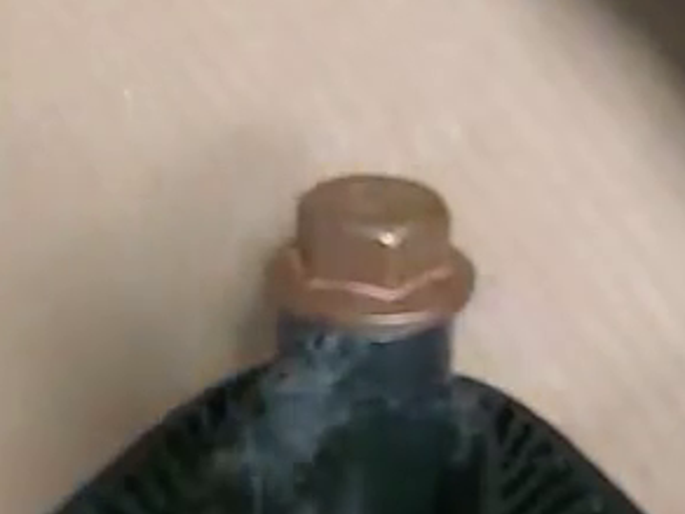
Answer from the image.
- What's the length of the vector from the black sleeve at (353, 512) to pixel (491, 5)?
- Looks like 7.9 centimetres.
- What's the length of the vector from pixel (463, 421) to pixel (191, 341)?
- Looks like 6.4 centimetres.
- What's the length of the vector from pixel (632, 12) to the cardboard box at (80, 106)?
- Looks like 8.8 centimetres.
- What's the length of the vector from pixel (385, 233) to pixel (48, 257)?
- Looks like 8.7 centimetres.
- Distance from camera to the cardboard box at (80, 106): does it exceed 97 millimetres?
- yes
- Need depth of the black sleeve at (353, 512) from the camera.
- Close to 11.1 centimetres.
